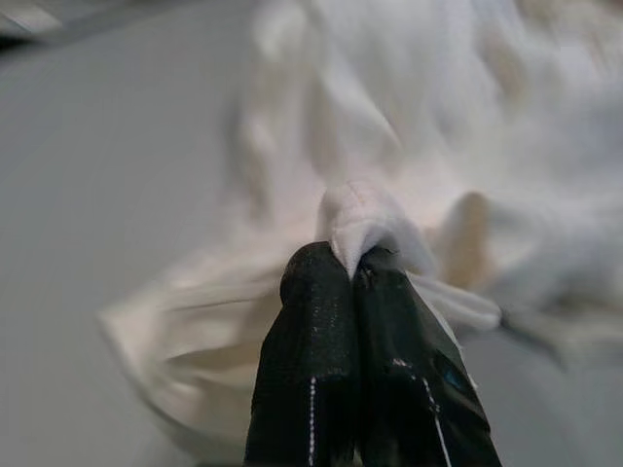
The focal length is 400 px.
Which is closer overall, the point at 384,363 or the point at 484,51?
the point at 384,363

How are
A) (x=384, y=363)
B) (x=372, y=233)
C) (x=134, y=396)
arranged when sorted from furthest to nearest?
(x=134, y=396), (x=372, y=233), (x=384, y=363)

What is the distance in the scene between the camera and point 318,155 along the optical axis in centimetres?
16.7

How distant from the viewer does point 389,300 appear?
0.224 feet

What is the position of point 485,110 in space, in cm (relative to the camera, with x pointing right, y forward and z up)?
(7.4, 16.8, 5.3)

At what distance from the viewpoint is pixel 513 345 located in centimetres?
15.0

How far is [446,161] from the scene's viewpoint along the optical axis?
0.159 meters

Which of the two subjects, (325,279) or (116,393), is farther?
(116,393)

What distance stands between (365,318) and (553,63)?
6.41 inches

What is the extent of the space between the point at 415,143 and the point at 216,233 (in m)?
0.115

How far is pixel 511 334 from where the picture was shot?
15.6 cm

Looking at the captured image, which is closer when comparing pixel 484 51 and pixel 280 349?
pixel 280 349

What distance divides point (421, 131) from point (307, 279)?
115 millimetres

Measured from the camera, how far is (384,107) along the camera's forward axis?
165 millimetres

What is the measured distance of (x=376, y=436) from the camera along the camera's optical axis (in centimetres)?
6.1

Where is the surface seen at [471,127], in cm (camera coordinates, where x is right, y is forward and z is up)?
(6.7, 16.5, 4.5)

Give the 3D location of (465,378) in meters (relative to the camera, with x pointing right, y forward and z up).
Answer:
(0.024, 0.062, -0.023)

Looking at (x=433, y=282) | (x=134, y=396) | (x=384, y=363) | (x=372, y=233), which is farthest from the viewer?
(x=134, y=396)

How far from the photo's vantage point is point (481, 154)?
161 millimetres

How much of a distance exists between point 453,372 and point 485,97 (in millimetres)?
145

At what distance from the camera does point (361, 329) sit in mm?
67

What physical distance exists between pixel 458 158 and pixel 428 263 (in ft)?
0.221
